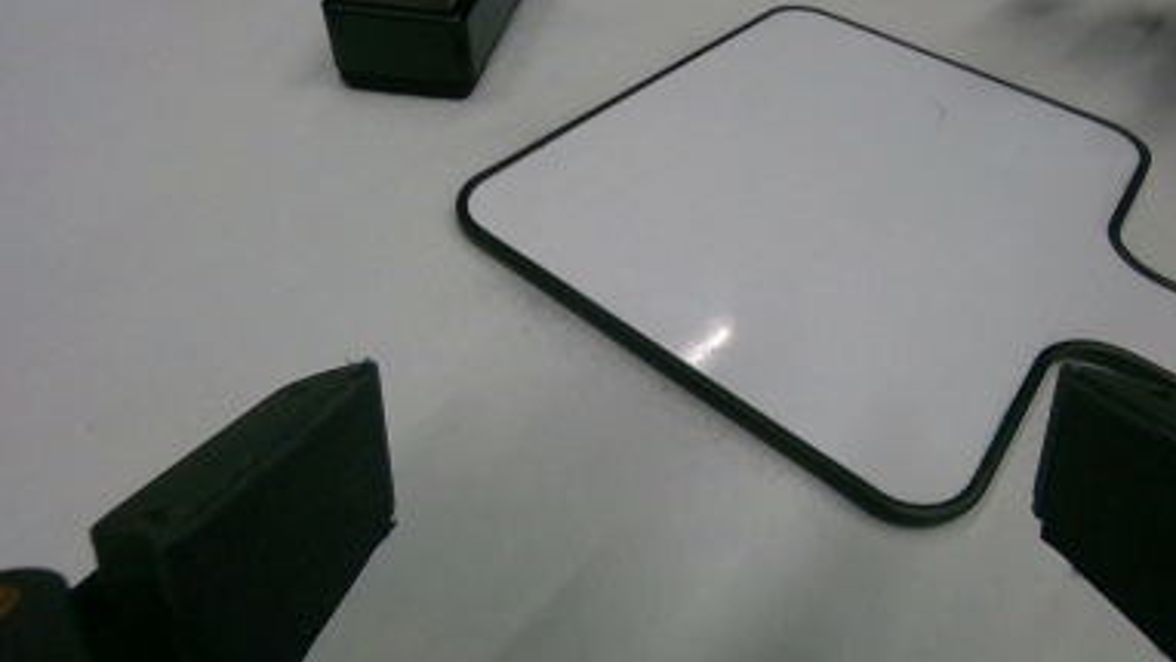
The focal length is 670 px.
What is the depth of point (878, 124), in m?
0.237
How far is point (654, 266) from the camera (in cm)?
18.2
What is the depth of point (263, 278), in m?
0.174
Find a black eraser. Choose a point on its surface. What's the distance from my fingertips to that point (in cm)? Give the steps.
Where the fingertips would meet: pixel (713, 380), depth ≈ 11.2 cm
Black eraser: pixel (414, 23), depth ≈ 21.7 cm
Forward = object depth - fingertip depth = 21.7 - 11.2 = 10.5 cm
Right of the fingertips ≈ -8.8 cm
Down from the fingertips ≈ -11.1 cm
Distance = sqrt(forward^2 + right^2 + down^2) = sqrt(10.5^2 + (-8.8)^2 + (-11.1)^2) = 17.6 cm
